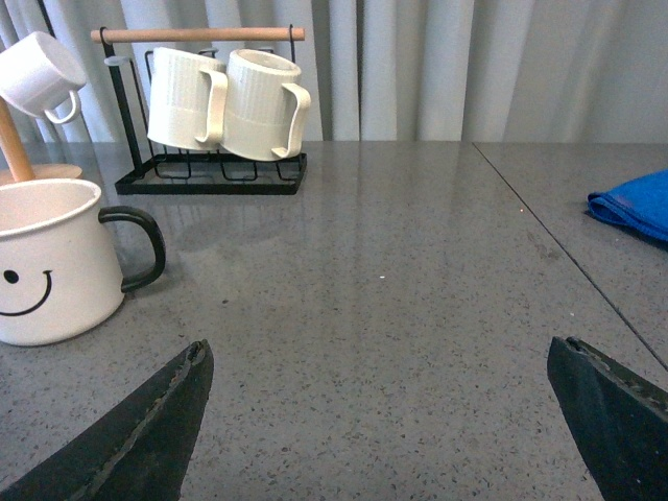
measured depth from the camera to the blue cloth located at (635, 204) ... 402 millimeters
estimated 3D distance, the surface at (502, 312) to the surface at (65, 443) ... 281 millimeters
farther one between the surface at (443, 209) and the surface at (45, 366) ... The surface at (443, 209)
